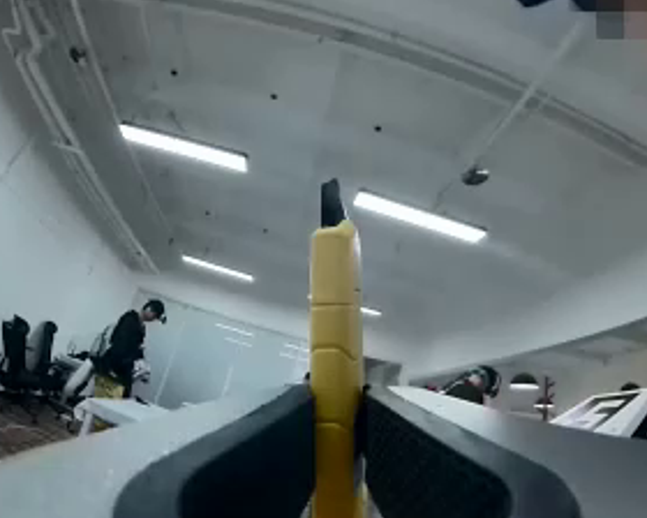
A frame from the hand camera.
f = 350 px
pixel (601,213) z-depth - 284 centimetres.
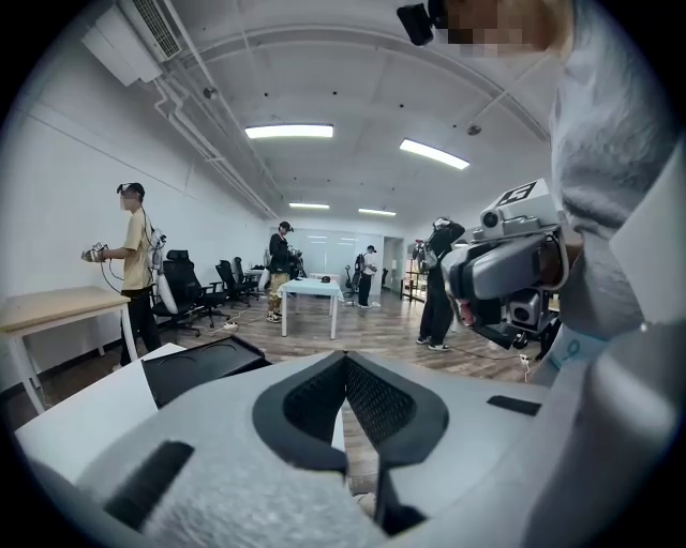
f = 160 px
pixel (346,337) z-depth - 233 centimetres.
